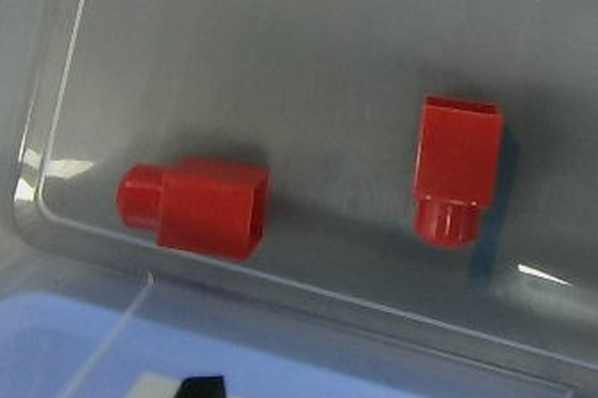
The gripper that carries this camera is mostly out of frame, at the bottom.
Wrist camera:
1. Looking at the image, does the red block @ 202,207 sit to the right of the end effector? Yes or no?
no
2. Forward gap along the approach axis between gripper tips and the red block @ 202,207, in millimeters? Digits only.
167
